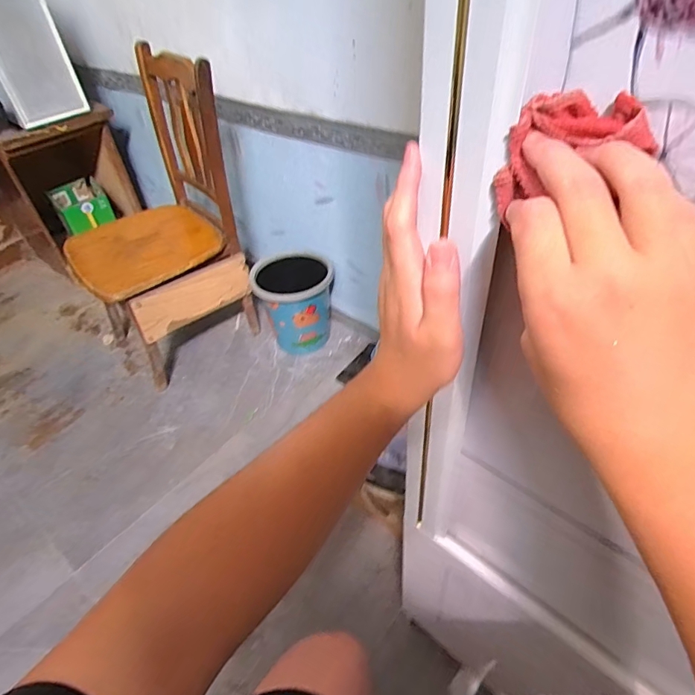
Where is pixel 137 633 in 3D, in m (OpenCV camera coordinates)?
(-0.130, 0.176, 0.289)

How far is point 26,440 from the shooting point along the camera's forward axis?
130.6 centimetres

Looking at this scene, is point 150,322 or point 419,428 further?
point 150,322

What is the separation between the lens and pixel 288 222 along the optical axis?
5.135ft

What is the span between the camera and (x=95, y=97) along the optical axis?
1.746m

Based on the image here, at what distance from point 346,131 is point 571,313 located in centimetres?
110.3

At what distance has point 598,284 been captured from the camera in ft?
0.696

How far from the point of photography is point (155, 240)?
1.400 metres

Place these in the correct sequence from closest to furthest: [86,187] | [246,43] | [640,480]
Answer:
[640,480] → [246,43] → [86,187]

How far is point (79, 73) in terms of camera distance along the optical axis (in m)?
1.621

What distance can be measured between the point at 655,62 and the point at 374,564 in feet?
3.464

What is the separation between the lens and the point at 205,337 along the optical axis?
161.3 cm

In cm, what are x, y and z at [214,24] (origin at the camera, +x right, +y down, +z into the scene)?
(-36.6, -88.8, 125.8)

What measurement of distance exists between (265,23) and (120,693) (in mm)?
1348

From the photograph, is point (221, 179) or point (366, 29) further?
point (221, 179)

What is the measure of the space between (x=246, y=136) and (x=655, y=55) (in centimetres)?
136.2

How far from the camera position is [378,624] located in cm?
98.1

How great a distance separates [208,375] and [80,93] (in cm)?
112.3

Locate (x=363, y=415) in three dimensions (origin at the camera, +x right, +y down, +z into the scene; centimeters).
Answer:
(1.2, 5.1, 35.4)

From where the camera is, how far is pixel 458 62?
258 millimetres

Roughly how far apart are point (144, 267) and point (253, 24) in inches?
27.55

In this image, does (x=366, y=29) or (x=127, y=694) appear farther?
(x=366, y=29)

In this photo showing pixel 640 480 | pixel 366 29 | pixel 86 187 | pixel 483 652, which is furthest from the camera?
pixel 86 187
